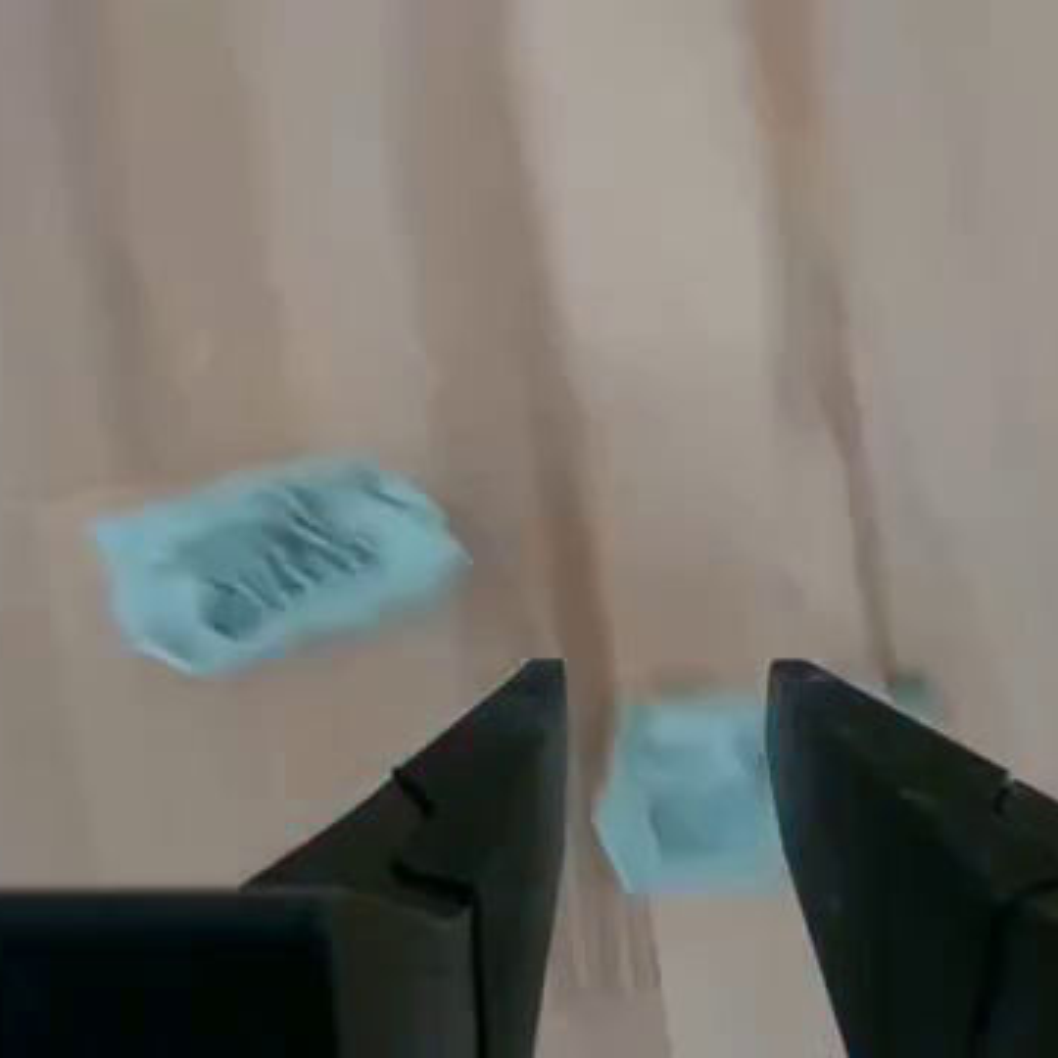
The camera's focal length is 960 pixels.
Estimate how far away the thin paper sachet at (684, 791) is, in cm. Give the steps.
Actual size ≈ 3.2 cm
Endpoints: (673, 701), (696, 890)
Size in pixels = sqrt((696 - 673)^2 + (890 - 701)^2) = 190 px
Distance = focal length * actual size / size in pixels = 960 * 3.2 / 190 = 16.2 cm
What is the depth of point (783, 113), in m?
0.158
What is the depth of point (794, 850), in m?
0.096
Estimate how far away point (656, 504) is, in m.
0.160
